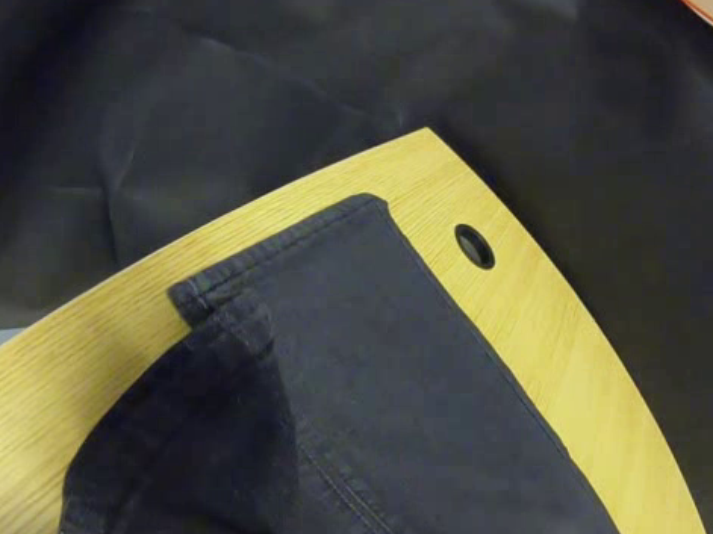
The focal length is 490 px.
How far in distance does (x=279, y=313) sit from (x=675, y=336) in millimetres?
584

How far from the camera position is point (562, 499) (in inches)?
14.83

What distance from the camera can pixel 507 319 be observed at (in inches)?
19.35

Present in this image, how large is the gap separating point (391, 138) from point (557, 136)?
0.807 ft

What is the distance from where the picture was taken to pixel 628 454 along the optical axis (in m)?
0.529

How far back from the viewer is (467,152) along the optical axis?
670 millimetres

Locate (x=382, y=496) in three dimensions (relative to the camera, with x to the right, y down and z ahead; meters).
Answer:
(0.020, 0.158, 0.267)

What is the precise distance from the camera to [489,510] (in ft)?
1.029

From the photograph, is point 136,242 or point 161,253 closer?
point 161,253

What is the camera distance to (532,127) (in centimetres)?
59.2

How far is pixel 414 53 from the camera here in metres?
0.601

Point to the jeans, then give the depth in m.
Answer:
(400, 450), 0.298 m

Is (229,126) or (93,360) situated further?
(229,126)

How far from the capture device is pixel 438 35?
56.9 centimetres

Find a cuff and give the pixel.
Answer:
(180, 477)

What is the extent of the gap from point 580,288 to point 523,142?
24.6cm

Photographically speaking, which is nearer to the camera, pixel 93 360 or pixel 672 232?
pixel 93 360

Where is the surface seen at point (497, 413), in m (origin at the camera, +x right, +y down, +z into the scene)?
(0.124, 0.135, 0.383)

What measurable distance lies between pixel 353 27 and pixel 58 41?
1.218ft
